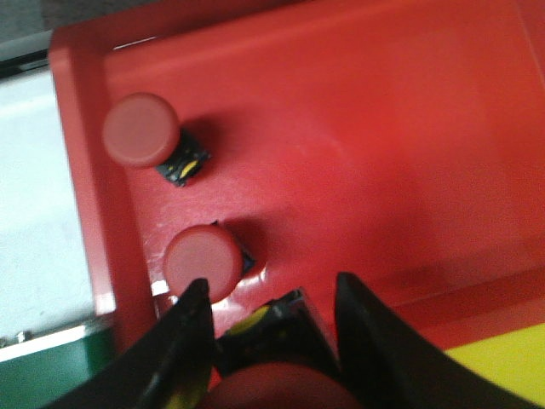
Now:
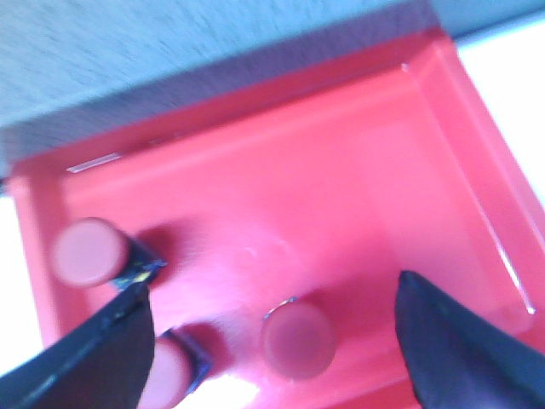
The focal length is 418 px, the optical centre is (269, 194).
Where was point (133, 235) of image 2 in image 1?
[181, 122]
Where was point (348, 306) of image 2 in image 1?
[399, 216]
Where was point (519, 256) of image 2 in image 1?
out of view
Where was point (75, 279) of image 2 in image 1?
[125, 157]
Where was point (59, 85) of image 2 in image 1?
out of view
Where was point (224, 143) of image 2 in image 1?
[280, 28]
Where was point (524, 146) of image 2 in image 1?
out of view
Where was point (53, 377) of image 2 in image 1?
on the gripper
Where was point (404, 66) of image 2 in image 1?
out of view
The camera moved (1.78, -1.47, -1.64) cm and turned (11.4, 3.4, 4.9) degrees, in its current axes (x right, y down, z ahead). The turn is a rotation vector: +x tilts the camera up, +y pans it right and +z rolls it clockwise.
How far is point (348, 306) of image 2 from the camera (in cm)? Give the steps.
Same point in image 1: (399, 216)
Lens distortion: small
With the camera's turn undone = (399, 216) rotated by (-11.4, -3.4, -4.9) degrees = (380, 290)
Disparity in x = 380 - 348 = 32 px
Pixels from centre = 380 - 269 = 111 px
Depth = (focal length · move right - pixels from centre · move ahead) / disparity = (418 · 1.78 - 111 · (-1.64)) / 32 = (744.04 - (-182.04)) / 32 = 926.08 / 32 = 28.9 cm
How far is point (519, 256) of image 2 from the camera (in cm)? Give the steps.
Same point in image 1: out of view, so can't triangulate
Estimated depth ≈ 28.3 cm
